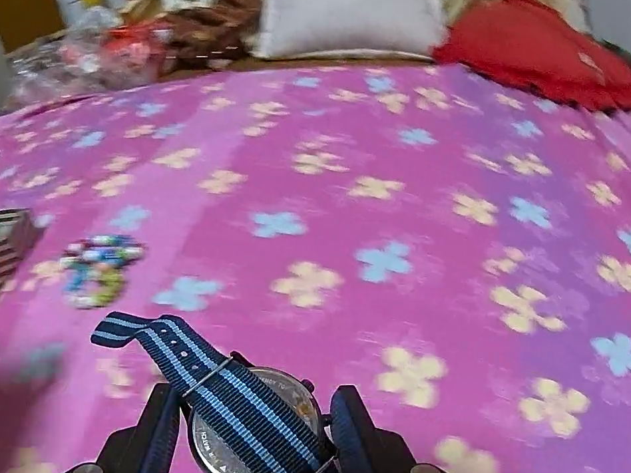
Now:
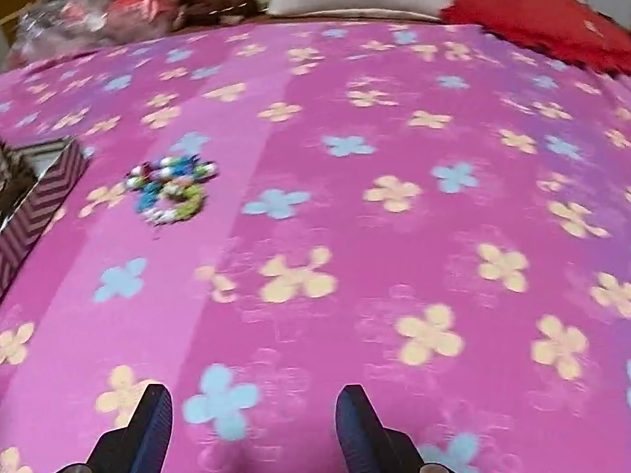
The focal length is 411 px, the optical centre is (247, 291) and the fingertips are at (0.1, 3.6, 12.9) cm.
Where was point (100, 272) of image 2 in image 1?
[28, 352]
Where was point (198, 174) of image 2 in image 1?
[118, 259]
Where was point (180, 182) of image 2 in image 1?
[102, 267]
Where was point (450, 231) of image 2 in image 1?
[355, 331]
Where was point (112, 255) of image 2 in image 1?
[39, 336]
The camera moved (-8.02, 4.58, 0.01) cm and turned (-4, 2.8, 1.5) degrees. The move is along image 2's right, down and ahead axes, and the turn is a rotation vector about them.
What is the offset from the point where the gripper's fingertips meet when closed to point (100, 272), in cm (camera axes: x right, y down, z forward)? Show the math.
In image 1: (28, 352)
Lens distortion: too large to triangulate
Depth ≈ 28.0 cm
Right of the camera ≈ -10.5 cm
Down from the camera ≈ -1.4 cm
From the fingertips = (right, down, depth) − fingertips = (-10.5, -1.4, 28.0) − (0.1, 3.6, 12.9) = (-10.6, -5.0, 15.1) cm
Between the fingers? no
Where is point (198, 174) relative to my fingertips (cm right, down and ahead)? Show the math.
In image 1: (118, 259)
Lens distortion: small
Without the rotation = (118, 259) rotated by (4, -2.8, -1.5) degrees = (93, 233)
Disparity in x = 93 − 198 = -105 px
Pixels from centre = 93 − 247 = -154 px
Depth = (focal length × move right − pixels from centre × move ahead) ÷ disparity = (411 × (-8.02) − (-154) × 0.01) ÷ (-105) = (-3296.22 − (-1.54)) ÷ (-105) = -3294.68 ÷ (-105) = 31.4 cm
Right of the camera ≈ -3.9 cm
Down from the camera ≈ -9.3 cm
From the fingertips = (right, down, depth) − fingertips = (-3.9, -9.3, 31.4) − (0.1, 3.6, 12.9) = (-4.0, -12.9, 18.5) cm
Between the fingers? no
